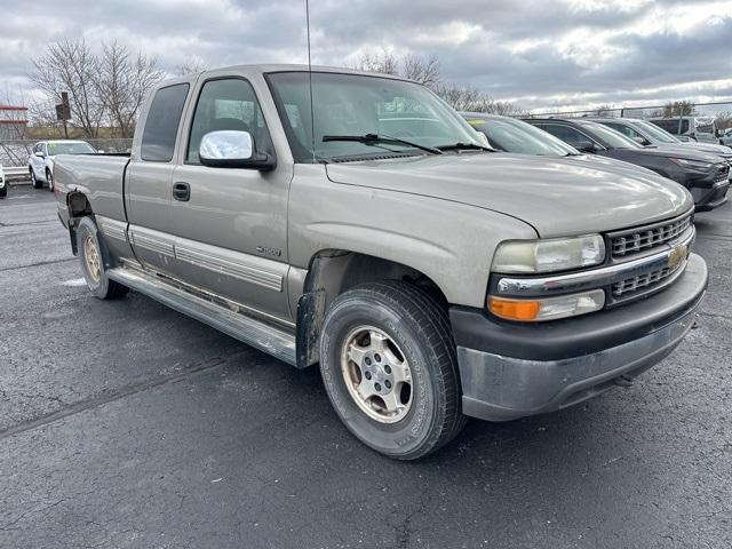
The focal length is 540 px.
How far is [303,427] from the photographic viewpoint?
9.81ft

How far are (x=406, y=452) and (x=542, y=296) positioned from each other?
40.3 inches

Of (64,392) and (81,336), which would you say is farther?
(81,336)

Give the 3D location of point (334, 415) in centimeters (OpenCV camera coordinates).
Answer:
(-18, 81, 311)

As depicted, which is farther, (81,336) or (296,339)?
(81,336)

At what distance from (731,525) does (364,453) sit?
62.4 inches

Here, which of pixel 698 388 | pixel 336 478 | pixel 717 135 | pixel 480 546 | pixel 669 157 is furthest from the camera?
pixel 717 135

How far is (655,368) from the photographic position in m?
3.62

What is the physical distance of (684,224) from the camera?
2.84 metres

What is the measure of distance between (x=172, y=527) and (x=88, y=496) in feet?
1.60

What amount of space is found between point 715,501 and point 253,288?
8.28 ft

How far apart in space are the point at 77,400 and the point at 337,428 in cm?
166

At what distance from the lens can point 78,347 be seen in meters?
4.18

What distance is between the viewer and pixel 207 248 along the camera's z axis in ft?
11.6

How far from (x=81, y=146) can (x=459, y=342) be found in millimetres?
18129

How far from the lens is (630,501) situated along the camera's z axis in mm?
2348

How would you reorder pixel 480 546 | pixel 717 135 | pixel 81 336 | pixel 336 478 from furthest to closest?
pixel 717 135
pixel 81 336
pixel 336 478
pixel 480 546

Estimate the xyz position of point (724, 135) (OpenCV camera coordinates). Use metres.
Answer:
(18.35, -7.11, 27.83)

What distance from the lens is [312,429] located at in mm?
2965

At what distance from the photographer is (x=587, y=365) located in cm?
215

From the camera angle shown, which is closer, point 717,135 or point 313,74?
point 313,74

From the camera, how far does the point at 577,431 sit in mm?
2889

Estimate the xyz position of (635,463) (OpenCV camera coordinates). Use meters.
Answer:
(1.29, 0.91, 2.61)
